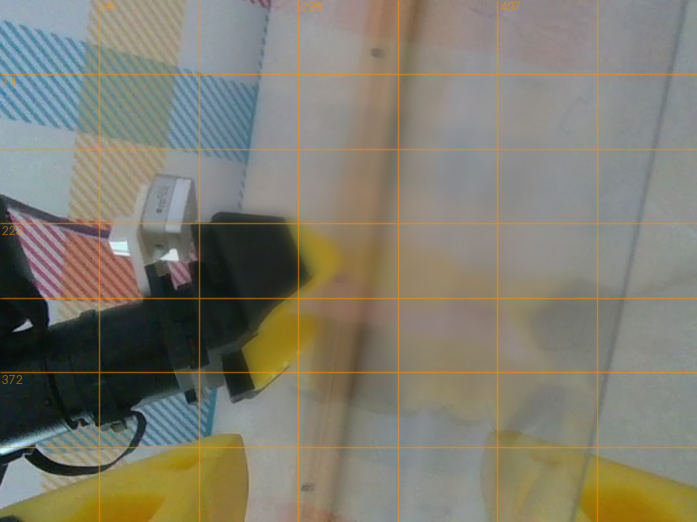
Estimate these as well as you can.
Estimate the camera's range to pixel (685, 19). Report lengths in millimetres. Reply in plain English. The estimated depth of pixel (685, 19) from the camera is 161 millimetres.
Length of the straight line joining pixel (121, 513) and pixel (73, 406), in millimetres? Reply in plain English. Taking depth into account, pixel (121, 513) and pixel (73, 406) are 212 millimetres apart.
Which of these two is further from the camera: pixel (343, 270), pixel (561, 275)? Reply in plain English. Comparing how far pixel (343, 270) and pixel (561, 275) are from the camera, the farther is pixel (343, 270).
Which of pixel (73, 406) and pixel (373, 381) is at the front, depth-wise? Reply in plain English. Of the two, pixel (73, 406) and pixel (373, 381), the one nearest the camera is pixel (73, 406).
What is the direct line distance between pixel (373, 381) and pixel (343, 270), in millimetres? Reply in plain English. Taking depth into account, pixel (373, 381) and pixel (343, 270) are 67 millimetres apart.
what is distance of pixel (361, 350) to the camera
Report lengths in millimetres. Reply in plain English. The depth at pixel (361, 350) is 309 millimetres.
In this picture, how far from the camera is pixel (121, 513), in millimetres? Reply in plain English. In camera coordinates, pixel (121, 513) has a depth of 73 millimetres.
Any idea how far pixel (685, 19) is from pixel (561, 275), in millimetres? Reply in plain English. Straight-line distance, pixel (685, 19) to pixel (561, 275): 91 millimetres.
